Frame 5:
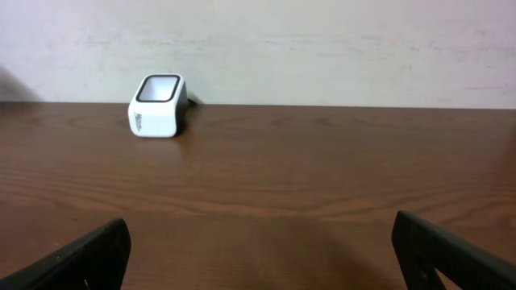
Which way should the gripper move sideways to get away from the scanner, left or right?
right
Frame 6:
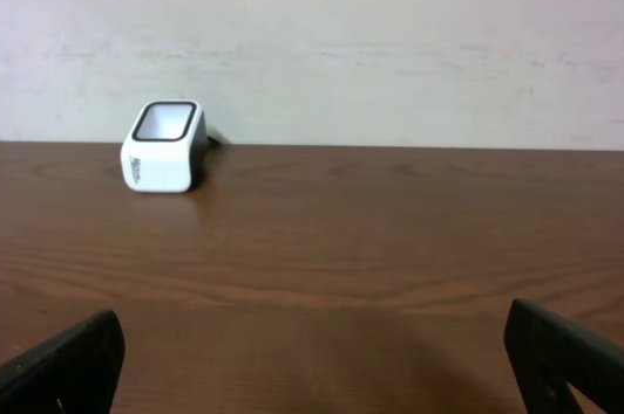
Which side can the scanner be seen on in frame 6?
left
